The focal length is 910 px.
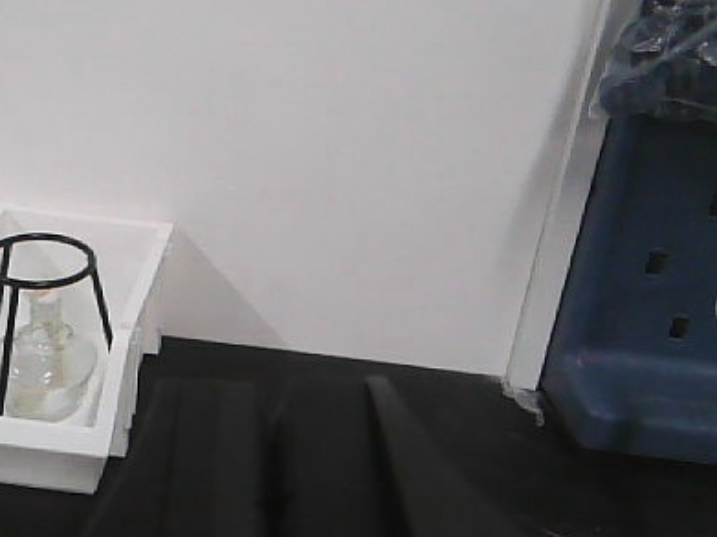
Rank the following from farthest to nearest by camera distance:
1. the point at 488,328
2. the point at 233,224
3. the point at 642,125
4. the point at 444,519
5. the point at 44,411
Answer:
the point at 488,328, the point at 233,224, the point at 642,125, the point at 44,411, the point at 444,519

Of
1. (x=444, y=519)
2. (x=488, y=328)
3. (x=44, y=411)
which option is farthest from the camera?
(x=488, y=328)

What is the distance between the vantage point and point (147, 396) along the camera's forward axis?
737 mm

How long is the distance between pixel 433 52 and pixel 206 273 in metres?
0.272

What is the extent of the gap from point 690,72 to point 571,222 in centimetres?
17.1

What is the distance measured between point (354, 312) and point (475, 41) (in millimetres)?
258

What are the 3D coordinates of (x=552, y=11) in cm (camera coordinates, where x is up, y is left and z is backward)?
(19.6, -14.8, -69.9)

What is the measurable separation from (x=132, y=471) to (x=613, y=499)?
673 millimetres

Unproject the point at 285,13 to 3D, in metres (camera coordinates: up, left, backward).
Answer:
(0.198, 0.056, -0.690)

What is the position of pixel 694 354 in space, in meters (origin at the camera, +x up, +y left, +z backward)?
(-0.070, -0.278, -0.803)

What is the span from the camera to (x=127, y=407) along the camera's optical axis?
0.641m

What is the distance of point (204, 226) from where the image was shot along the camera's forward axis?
76.8cm

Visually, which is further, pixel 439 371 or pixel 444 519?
pixel 439 371

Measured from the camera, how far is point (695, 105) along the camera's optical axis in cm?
64.1

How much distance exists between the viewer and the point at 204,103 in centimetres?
71.9

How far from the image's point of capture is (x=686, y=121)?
709 mm

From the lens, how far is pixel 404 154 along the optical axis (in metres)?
0.746

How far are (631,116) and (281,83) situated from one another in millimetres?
268

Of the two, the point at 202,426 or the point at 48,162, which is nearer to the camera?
the point at 202,426

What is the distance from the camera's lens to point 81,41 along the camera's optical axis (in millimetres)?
691

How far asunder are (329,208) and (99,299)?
206mm

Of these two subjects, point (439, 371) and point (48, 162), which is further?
point (439, 371)

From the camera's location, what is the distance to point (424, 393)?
0.798 metres
